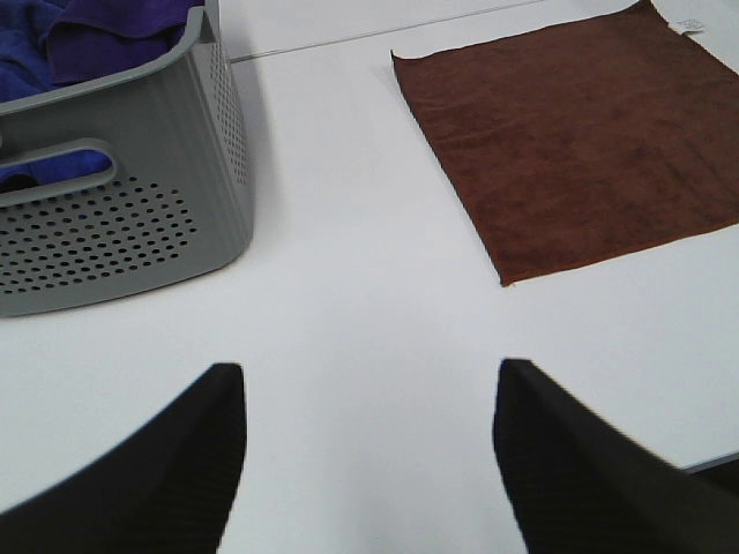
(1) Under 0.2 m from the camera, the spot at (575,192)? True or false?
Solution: false
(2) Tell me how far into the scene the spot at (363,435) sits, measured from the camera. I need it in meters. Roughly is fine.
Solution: 0.38 m
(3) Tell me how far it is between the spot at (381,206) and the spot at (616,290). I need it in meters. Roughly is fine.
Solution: 0.20 m
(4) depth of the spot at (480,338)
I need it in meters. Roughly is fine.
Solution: 0.42 m
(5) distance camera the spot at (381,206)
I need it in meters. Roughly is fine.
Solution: 0.51 m
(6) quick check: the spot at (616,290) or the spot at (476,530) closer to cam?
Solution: the spot at (476,530)
